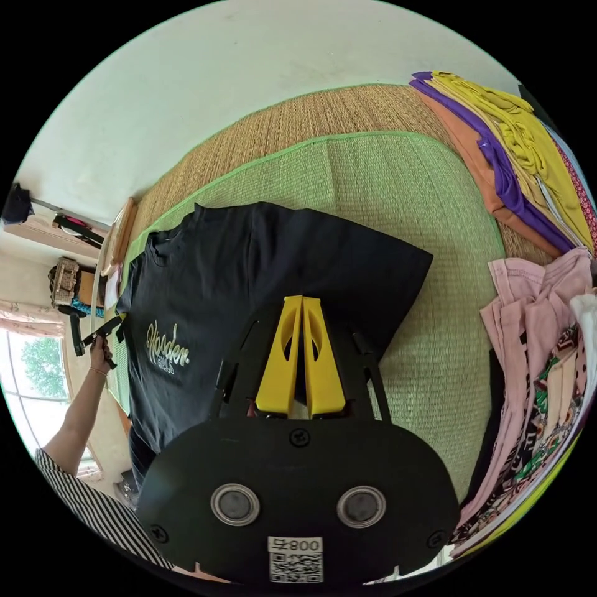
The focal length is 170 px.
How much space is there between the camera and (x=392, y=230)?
7.66 inches

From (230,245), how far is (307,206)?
137mm

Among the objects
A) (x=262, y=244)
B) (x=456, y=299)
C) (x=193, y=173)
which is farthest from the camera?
(x=193, y=173)

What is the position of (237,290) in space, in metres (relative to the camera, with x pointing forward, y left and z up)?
(0.246, 0.093, 0.018)

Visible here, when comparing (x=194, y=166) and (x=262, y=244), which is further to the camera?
(x=194, y=166)

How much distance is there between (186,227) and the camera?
0.317 m

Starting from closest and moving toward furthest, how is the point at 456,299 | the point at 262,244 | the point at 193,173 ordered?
the point at 456,299
the point at 262,244
the point at 193,173

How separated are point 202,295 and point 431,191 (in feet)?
1.308

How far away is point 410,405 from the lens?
16.5 centimetres

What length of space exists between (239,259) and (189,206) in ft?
1.008

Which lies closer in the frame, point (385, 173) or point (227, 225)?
point (385, 173)

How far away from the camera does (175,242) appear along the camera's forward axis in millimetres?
330

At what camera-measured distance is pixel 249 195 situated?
293 mm

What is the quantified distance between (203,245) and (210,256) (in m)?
0.033

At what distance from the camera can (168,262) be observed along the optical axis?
1.121 feet

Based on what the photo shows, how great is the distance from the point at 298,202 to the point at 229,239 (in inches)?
5.01

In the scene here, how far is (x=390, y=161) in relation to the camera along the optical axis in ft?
0.656

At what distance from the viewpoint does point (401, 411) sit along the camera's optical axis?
0.548 ft

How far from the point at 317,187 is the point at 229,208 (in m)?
0.160

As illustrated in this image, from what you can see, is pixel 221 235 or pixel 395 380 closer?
pixel 395 380

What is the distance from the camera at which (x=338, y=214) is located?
22.3 centimetres

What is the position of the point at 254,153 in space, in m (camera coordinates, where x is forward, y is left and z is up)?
(0.306, 0.106, 0.344)

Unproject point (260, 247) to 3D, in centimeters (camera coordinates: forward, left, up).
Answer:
(23.5, 5.7, 7.8)
